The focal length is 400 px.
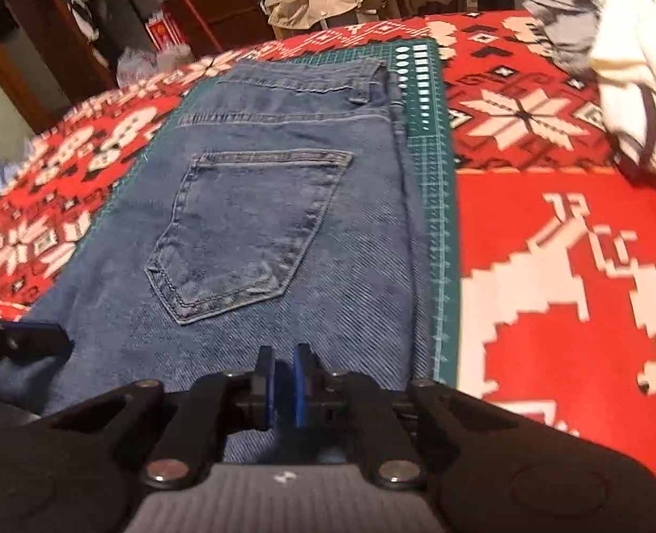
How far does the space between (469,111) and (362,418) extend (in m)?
0.26

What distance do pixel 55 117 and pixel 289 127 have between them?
10.289ft

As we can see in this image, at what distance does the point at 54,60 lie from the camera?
2.06 metres

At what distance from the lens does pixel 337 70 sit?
0.29 meters

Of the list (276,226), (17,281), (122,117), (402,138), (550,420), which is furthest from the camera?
(122,117)

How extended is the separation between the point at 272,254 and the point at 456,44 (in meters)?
0.30

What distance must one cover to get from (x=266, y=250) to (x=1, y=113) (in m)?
2.00

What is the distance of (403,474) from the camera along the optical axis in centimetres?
5.5

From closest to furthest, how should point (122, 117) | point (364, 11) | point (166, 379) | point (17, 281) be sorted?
point (166, 379) → point (17, 281) → point (122, 117) → point (364, 11)

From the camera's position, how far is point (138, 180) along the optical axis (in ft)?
0.91

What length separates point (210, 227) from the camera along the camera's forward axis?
227mm

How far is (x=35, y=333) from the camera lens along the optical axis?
186 mm

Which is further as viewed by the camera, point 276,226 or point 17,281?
point 17,281

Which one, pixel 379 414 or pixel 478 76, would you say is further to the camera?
pixel 478 76

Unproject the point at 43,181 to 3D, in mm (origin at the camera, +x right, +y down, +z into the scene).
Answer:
(-369, -112, 409)

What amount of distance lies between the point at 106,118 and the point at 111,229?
1.090ft

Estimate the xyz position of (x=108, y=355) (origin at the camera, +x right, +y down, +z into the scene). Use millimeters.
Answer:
(-121, 51, 191)

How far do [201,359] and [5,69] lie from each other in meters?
2.04

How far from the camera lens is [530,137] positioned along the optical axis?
230 mm

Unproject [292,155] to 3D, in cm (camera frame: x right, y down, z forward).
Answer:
(-2.1, -7.0, 24.0)

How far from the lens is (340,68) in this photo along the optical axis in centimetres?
29.2

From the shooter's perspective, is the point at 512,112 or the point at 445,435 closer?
the point at 445,435

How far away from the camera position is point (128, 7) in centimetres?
185.6
